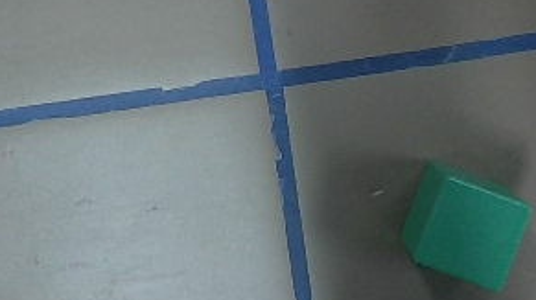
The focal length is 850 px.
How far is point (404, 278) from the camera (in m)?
0.50
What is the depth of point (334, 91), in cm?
49.1
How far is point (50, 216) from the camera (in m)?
0.50
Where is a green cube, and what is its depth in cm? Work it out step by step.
Position in the image: (465, 227)
Endpoints: (448, 272), (482, 181)
Size in pixels = sqrt((482 - 448)^2 + (272 - 181)^2) = 97 px
Actual size: about 5.2 cm
Depth = focal length * actual size / size in pixels = 850 * 5.2 / 97 = 45.6 cm
